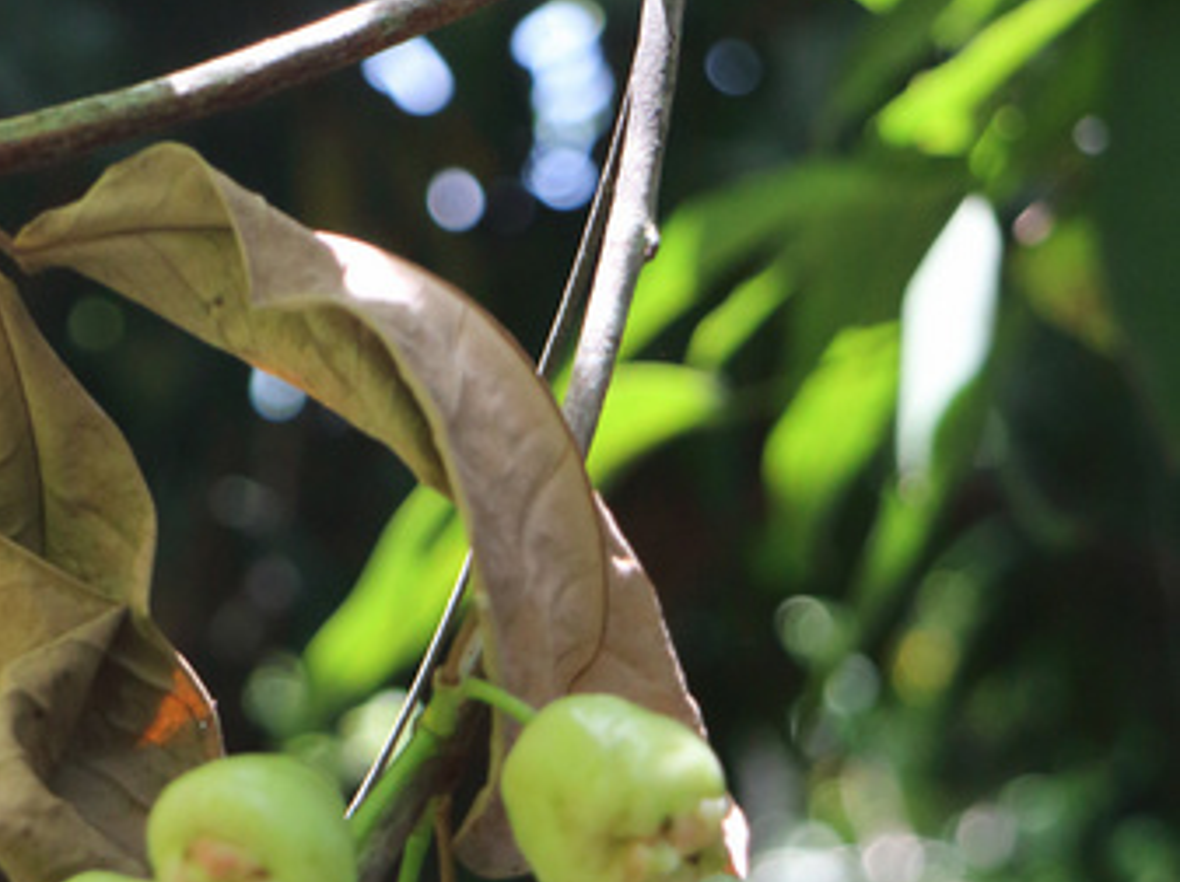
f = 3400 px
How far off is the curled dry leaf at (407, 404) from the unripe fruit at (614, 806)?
6.5 cm
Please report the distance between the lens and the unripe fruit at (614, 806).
40.4 cm
